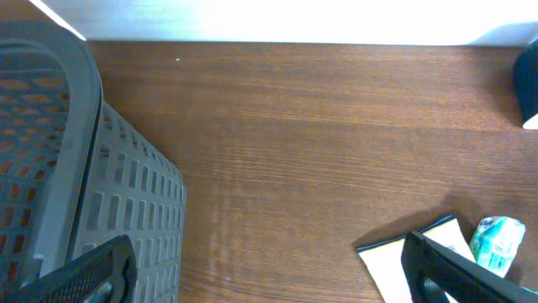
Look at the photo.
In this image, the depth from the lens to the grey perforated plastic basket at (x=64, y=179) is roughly 16 centimeters.
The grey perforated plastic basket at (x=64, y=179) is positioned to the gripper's left.
